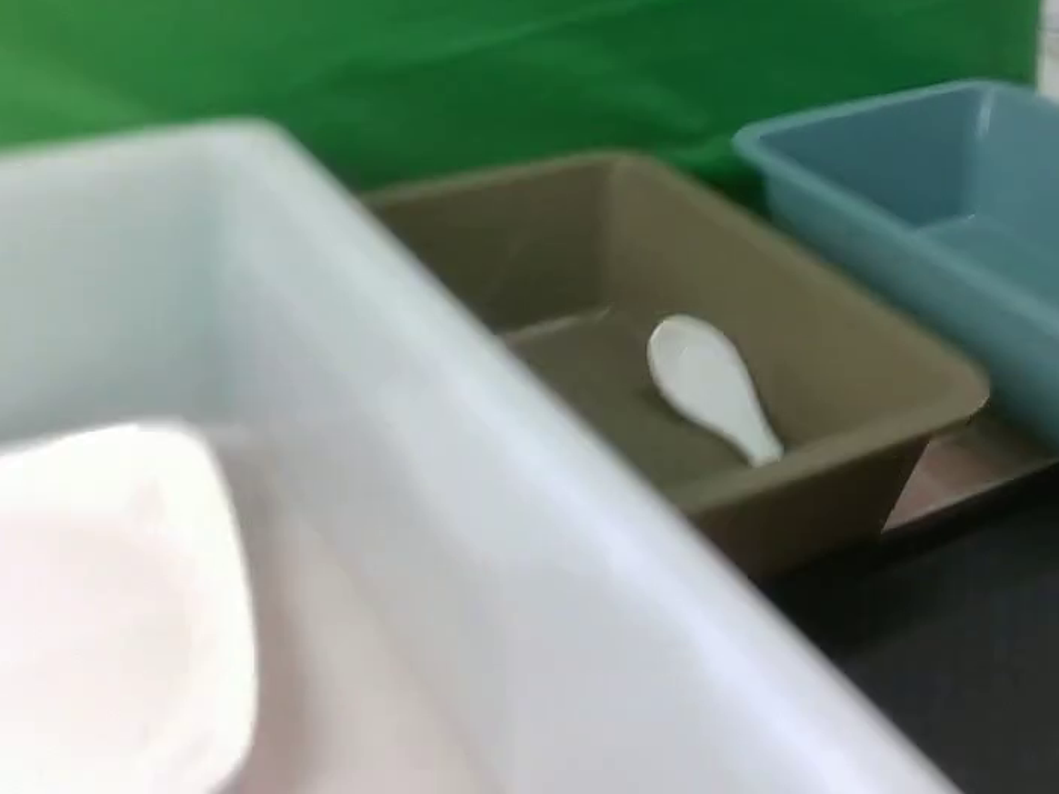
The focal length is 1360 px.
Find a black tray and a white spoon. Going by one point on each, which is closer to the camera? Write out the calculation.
Black tray: at (958, 615), depth: about 56.4 cm
White spoon: at (703, 381), depth: about 68.3 cm
Comparison: 56.4 < 68.3
Closer: black tray
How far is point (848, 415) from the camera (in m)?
0.626
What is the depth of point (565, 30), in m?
0.711
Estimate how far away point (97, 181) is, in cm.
57.5
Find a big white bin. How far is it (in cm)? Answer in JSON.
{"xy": [17, 293], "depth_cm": 57.3}
